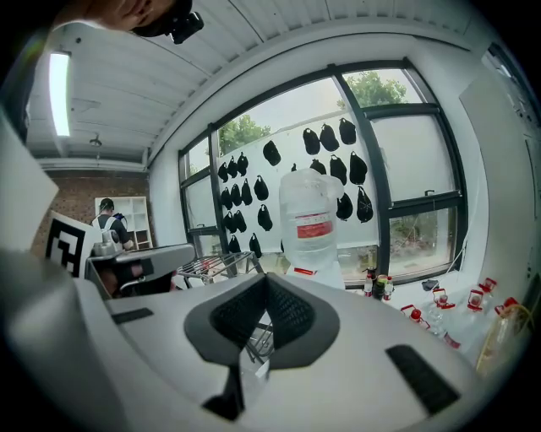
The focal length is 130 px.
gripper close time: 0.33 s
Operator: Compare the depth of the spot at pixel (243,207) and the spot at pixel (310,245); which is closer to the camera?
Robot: The spot at pixel (310,245)
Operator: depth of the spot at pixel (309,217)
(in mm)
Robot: Approx. 518 millimeters
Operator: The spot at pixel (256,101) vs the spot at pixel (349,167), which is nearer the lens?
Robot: The spot at pixel (349,167)
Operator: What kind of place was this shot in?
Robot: It's an indoor room with big dark-framed windows and a white ceiling.
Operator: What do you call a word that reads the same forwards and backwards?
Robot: It's called a palindrome.
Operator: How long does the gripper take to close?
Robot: The gripper takes 0.33 s to close.
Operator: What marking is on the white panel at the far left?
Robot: A black and white square fiducial-style marker
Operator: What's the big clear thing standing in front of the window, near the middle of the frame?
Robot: A large plastic water bottle
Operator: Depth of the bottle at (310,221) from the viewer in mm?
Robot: Approx. 519 millimeters
